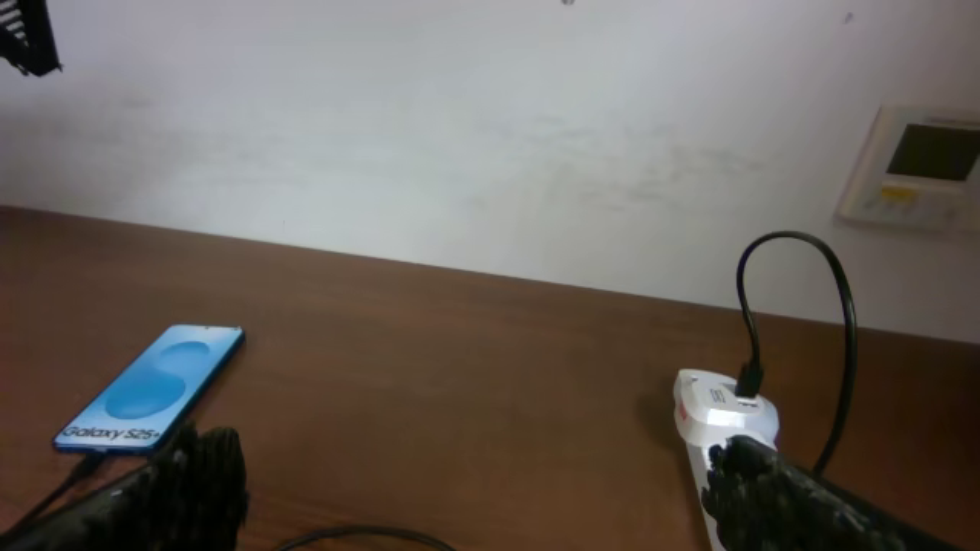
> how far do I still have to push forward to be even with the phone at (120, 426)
214 millimetres
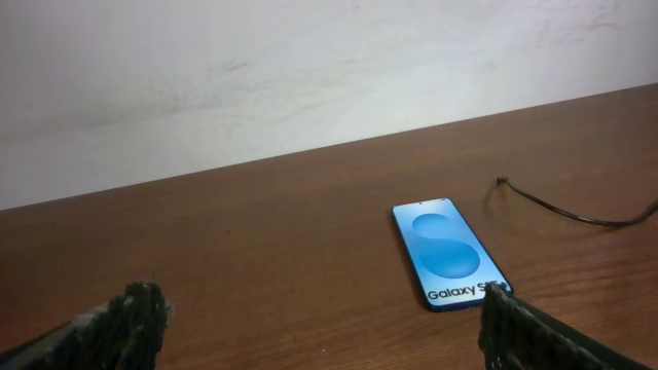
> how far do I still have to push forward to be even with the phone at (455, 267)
182 millimetres
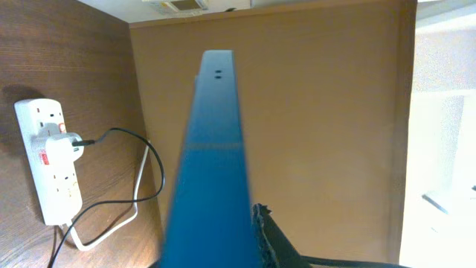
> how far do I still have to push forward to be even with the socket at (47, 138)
243 millimetres
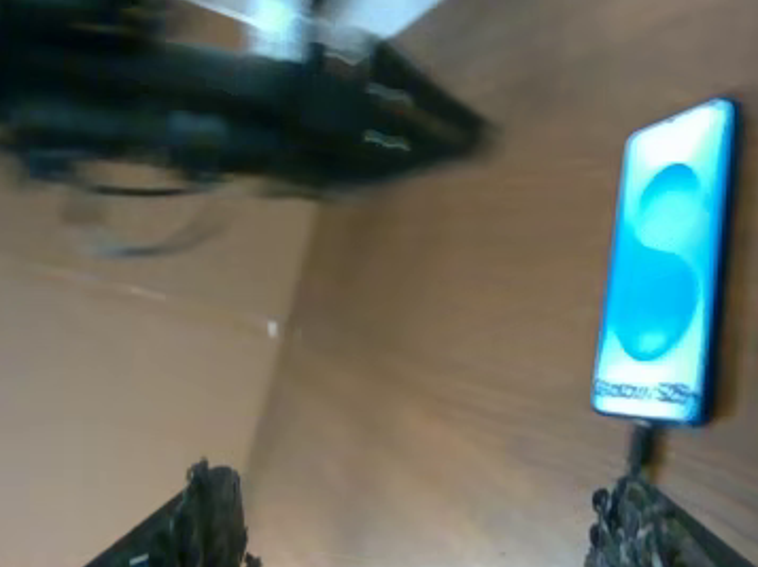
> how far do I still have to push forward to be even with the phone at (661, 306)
223 millimetres
